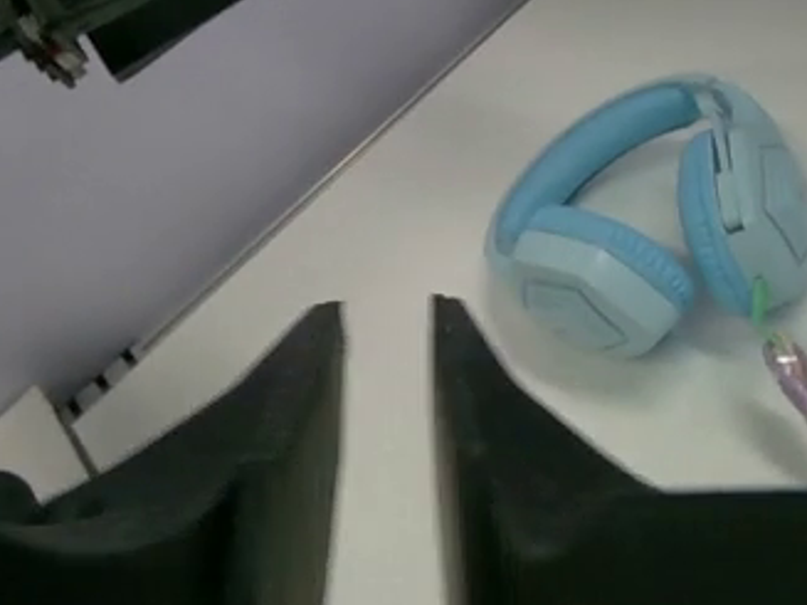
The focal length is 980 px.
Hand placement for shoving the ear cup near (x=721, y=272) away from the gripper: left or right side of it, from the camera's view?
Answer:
Left
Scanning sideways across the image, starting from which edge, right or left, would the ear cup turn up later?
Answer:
Left
